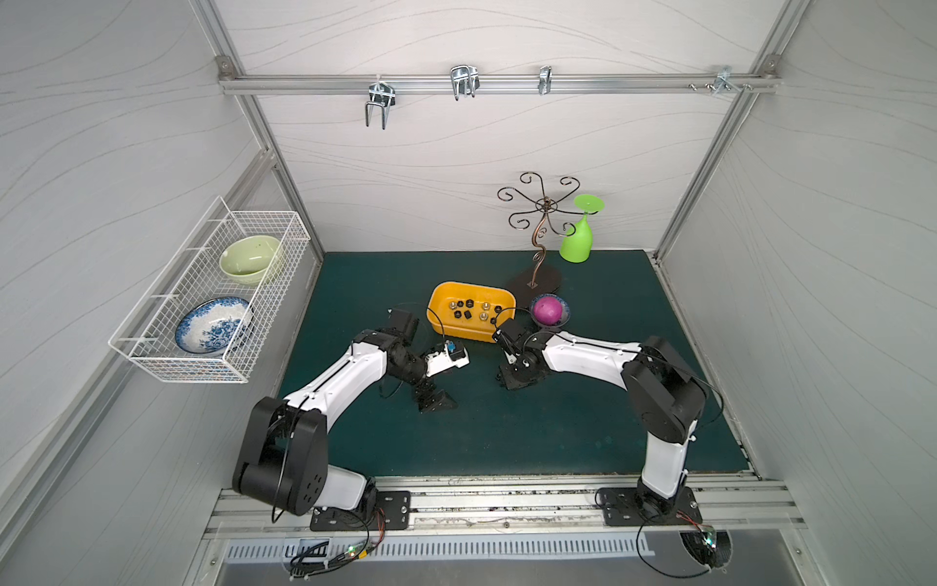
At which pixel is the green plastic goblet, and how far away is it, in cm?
(575, 247), 95.7 cm
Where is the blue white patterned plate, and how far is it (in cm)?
(216, 326), 65.5 cm
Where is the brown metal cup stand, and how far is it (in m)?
(547, 207), 0.903 m
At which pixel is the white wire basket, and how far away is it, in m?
(203, 319), 0.644 m
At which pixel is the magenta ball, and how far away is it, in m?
(547, 310), 1.004 m
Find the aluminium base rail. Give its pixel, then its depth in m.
(444, 507), 0.764 m
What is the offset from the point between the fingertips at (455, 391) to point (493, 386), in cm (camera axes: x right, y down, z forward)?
9.1, 2.1, 11.6
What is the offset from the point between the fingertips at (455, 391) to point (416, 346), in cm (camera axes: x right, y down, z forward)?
-7.7, -11.4, -7.3
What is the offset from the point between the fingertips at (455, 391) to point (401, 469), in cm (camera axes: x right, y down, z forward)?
-12.2, 17.2, -1.2
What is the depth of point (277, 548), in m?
0.71
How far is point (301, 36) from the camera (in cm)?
76.4
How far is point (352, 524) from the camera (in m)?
0.68
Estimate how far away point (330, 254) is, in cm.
124.8
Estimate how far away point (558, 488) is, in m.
0.79
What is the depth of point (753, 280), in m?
0.84
